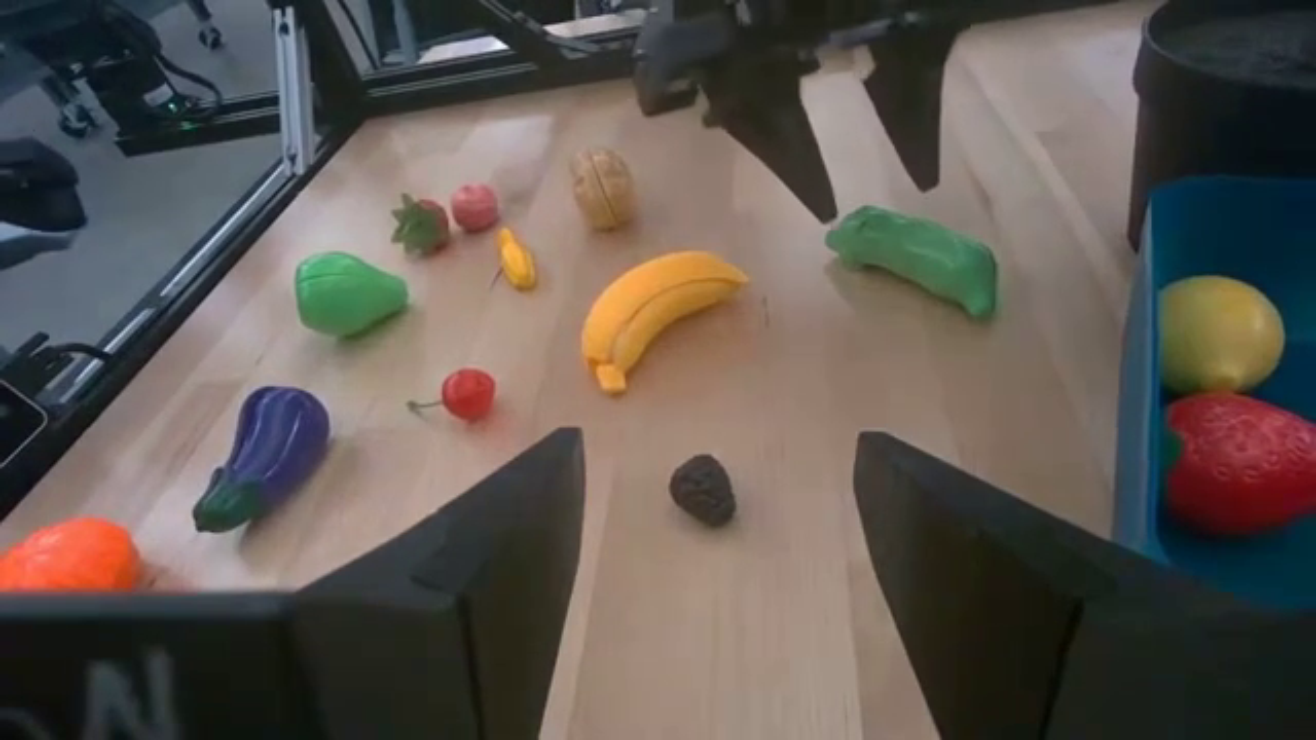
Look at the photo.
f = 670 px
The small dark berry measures 1.1 inches across.
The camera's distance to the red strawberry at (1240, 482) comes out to 7.9 inches.
